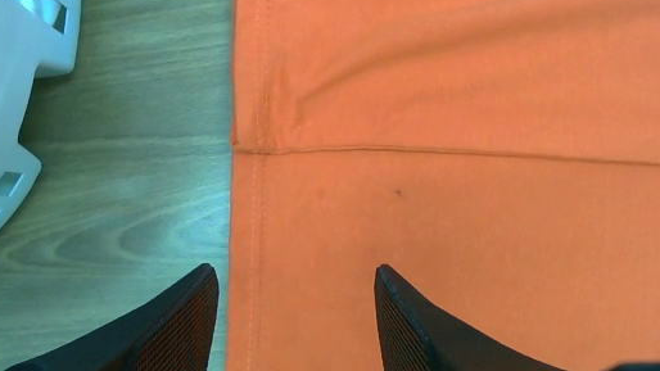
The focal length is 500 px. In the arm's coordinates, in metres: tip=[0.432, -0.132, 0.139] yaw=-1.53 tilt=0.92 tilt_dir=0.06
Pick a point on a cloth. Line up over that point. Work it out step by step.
Cloth: at (492, 130)
Going straight down, the gripper lands at: (309, 258)
Offset right in the image ~ 0.096 m
Offset up in the image ~ 0.066 m
Image right, in the arm's axes = (cos(yaw), sin(yaw)) = (cos(-1.53), sin(-1.53)) = (0.041, -0.999)
Image up, in the arm's axes = (-sin(yaw), cos(yaw)) = (0.999, 0.041)
Move = offset right * image right + offset up * image up = 0.096 * (0.041, -0.999) + 0.066 * (0.999, 0.041) = (0.070, -0.093) m
Target = tip + move = (0.432, -0.132) + (0.070, -0.093) = (0.502, -0.225) m
Length of the move = sqrt(0.070**2 + (-0.093)**2) = 0.116 m
Lined up already (within 0.02 m)? 0.116 >= 0.02, so no
